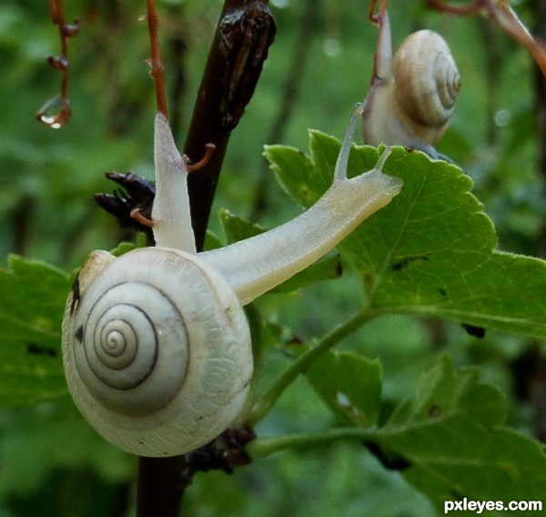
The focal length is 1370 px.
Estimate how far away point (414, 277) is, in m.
0.135
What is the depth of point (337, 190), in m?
0.130
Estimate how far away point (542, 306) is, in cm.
13.2
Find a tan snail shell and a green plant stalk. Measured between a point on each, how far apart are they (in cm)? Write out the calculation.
Tan snail shell: pixel (412, 93), depth: about 13.4 cm
Green plant stalk: pixel (308, 440), depth: about 14.2 cm
Gap in the image plane: about 3.6 cm
Depth gap = 14.2 - 13.4 = 0.8 cm
Total distance = sqrt(gap in the image plane^2 + depth gap^2) = sqrt(3.6^2 + 0.8^2) = 3.7 cm
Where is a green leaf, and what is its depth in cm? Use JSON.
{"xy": [348, 386], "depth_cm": 15.7}
